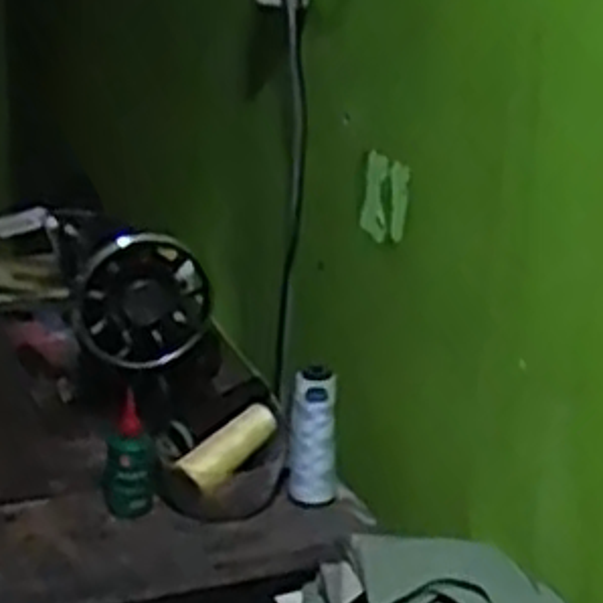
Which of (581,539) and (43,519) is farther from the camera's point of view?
(43,519)

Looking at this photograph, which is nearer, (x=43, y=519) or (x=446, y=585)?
(x=446, y=585)

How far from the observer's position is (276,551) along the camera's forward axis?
1096 mm

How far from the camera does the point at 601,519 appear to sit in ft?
2.874

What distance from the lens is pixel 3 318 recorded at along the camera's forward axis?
1516 millimetres

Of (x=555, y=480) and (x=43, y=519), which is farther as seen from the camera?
(x=43, y=519)

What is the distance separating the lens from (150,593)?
1.045 metres

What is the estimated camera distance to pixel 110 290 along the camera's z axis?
1.169 metres

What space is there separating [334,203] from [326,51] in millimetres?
150

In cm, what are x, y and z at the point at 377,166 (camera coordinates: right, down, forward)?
(7.0, -12.4, 112.1)

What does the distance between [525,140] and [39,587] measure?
561mm

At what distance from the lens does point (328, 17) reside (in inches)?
47.28

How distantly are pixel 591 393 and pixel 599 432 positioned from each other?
0.030 m

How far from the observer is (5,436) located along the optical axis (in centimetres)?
136.8

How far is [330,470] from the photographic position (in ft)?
3.722

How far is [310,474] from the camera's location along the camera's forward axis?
113.3 centimetres

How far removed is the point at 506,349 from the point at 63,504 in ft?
1.445

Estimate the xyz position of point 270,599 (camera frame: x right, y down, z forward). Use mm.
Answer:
(-26, 244, 989)

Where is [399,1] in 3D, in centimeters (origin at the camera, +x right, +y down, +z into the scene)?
(9.1, -27.6, 112.7)

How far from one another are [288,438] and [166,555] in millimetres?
157

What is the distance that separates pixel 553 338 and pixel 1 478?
2.089 ft
